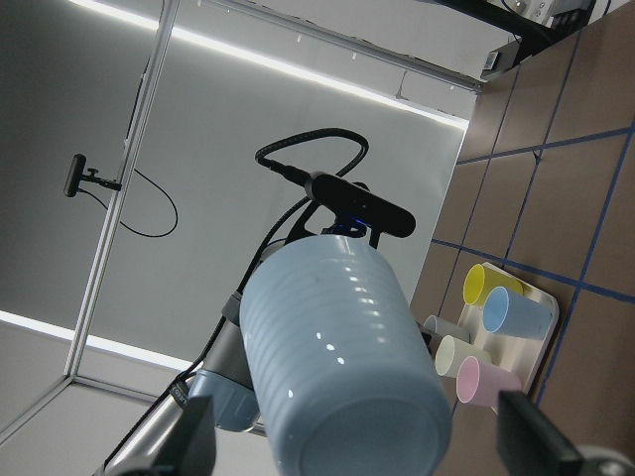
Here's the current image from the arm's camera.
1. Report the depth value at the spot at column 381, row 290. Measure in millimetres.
It's about 222 millimetres away.
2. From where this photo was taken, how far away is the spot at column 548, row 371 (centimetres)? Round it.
Approximately 70 centimetres.
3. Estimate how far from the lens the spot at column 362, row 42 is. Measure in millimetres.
Looks like 1377 millimetres.
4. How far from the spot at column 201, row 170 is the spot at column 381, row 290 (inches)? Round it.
82 inches or so.
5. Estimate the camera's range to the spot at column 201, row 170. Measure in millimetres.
The spot at column 201, row 170 sits about 2193 millimetres away.
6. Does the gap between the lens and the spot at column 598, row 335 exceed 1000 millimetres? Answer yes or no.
no
